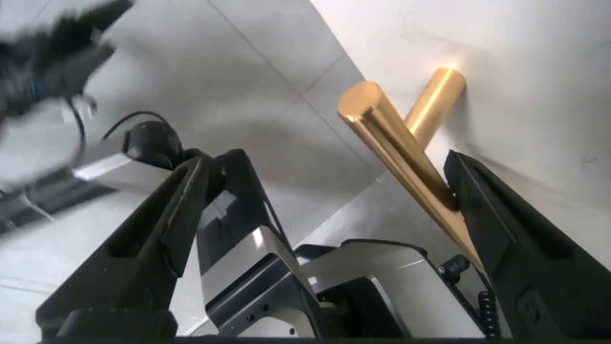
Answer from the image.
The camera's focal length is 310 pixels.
Camera-to-spot at [368, 164] range?
97.8 cm
For the spot at [416, 225] and the spot at [117, 122], which is farther from the camera?
the spot at [416, 225]
From the camera, how far is the spot at [429, 235]?
82.6 cm
